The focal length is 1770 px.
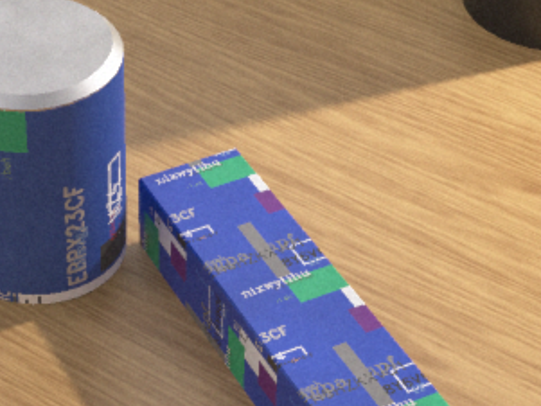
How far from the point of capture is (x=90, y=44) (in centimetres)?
68.0

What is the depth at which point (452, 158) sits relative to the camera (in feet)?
2.654

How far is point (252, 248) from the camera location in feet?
2.304

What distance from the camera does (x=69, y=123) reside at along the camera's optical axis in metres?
0.664

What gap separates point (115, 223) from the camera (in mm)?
720

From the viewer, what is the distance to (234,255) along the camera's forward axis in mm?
699

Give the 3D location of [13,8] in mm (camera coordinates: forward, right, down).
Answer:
(696, -102, -78)

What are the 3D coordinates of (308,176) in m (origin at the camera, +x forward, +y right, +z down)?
(0.795, 0.017, -0.012)

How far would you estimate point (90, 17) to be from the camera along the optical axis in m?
0.693

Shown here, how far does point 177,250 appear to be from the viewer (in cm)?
71.7

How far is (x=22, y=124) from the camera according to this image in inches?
25.91
